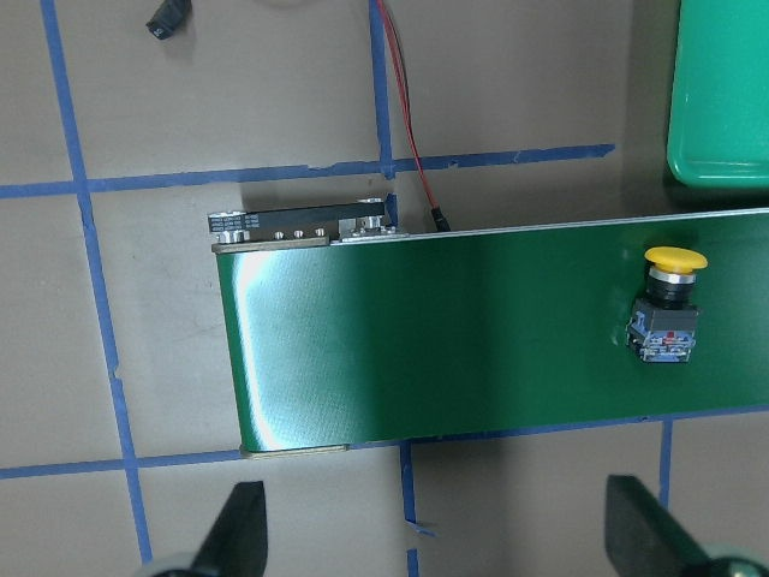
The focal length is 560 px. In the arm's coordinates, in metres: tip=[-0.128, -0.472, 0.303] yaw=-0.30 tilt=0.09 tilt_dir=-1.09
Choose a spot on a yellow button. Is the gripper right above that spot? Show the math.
Yellow button: at (679, 261)
Spot straight below the gripper: (386, 313)
Gap right in the image: about 0.201 m
Gap up in the image: about 0.034 m
Image right, in the arm's axes = (cos(yaw), sin(yaw)) = (cos(-0.30), sin(-0.30)) = (0.955, -0.296)
Image up, in the arm's axes = (-sin(yaw), cos(yaw)) = (0.296, 0.955)
Move = gap right * image right + gap up * image up = 0.201 * (0.955, -0.296) + 0.034 * (0.296, 0.955) = (0.202, -0.027) m
Goal = tip + move = (-0.128, -0.472) + (0.202, -0.027) = (0.074, -0.499) m
Distance to move = sqrt(0.202^2 + (-0.027)^2) = 0.204 m
Lined up (within 0.02 m)? 0.204 >= 0.02, so no
